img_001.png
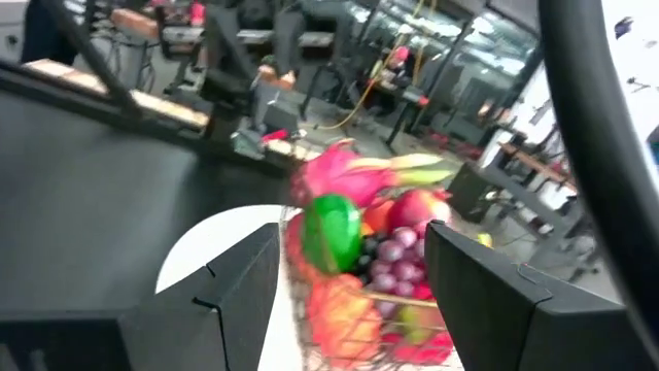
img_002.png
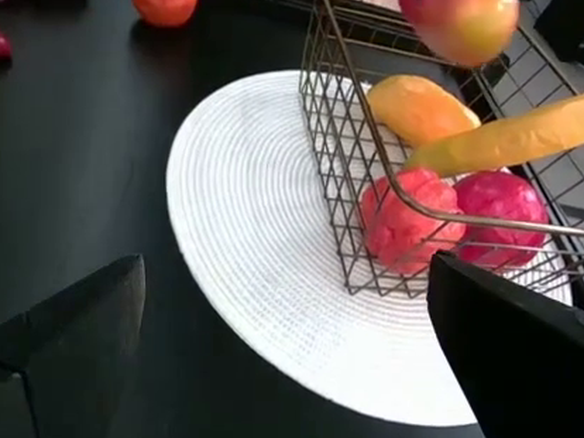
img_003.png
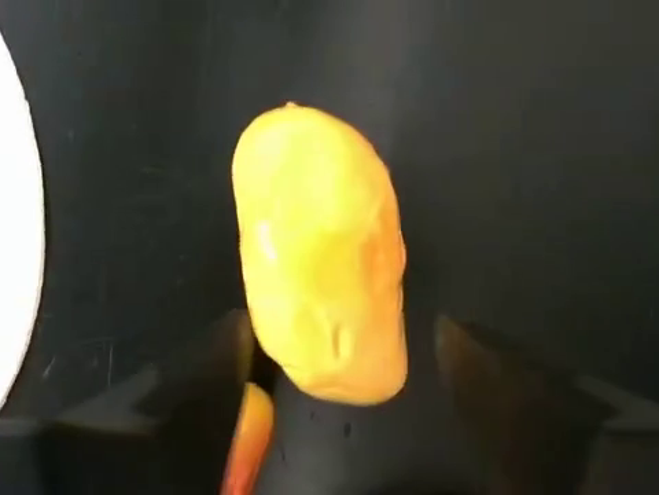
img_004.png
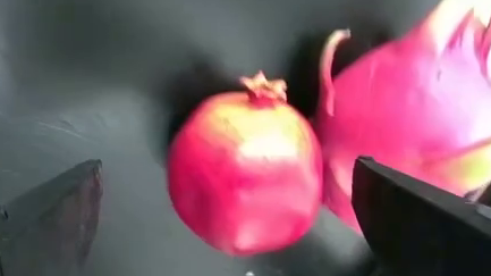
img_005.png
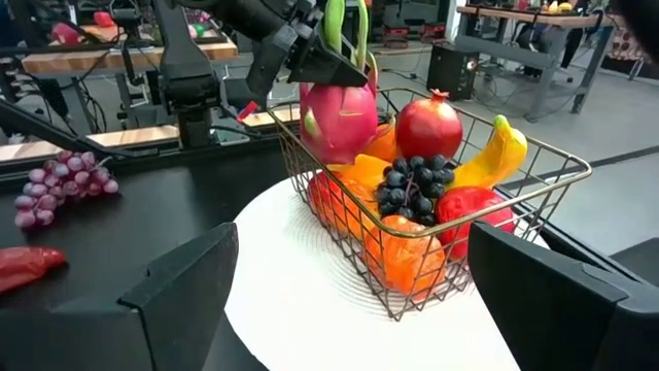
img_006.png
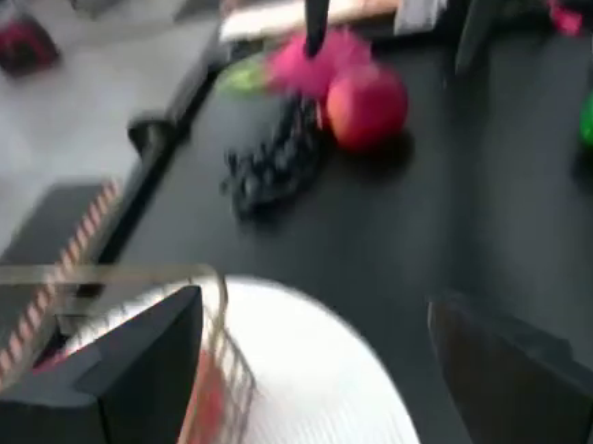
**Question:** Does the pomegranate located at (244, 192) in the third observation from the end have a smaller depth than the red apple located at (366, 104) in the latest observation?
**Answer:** Yes.

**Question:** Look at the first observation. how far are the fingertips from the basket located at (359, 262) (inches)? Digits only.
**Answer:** 9.5

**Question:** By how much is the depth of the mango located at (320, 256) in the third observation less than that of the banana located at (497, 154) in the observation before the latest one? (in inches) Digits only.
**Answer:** 7.1

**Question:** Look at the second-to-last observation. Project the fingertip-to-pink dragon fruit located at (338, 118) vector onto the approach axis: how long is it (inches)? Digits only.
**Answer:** 9.2

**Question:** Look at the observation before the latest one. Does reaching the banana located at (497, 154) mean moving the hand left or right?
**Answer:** right

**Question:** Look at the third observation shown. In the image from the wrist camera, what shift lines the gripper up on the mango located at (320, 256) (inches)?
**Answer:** 0.2 left / 0.2 up

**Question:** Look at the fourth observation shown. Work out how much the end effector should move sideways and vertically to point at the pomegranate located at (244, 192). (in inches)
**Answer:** 0.4 right / 1.5 down

